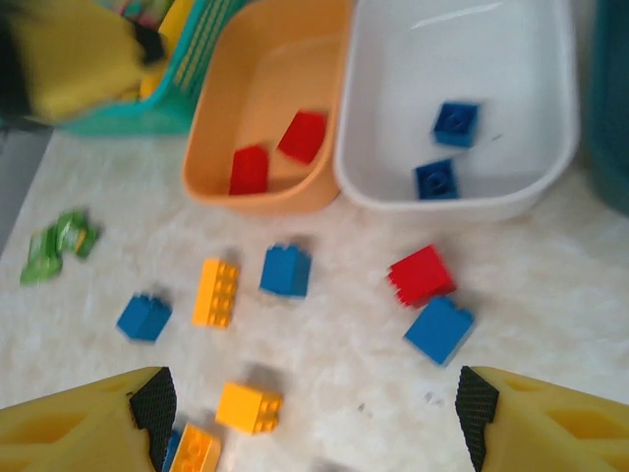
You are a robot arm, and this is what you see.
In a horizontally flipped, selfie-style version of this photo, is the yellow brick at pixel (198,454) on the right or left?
Right
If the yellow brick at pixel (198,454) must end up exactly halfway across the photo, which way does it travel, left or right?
Right
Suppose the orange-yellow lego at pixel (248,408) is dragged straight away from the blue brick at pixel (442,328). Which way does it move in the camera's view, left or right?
Left
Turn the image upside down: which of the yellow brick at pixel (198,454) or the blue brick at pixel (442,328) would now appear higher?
The yellow brick
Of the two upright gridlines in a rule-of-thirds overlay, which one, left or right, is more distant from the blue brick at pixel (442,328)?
Left
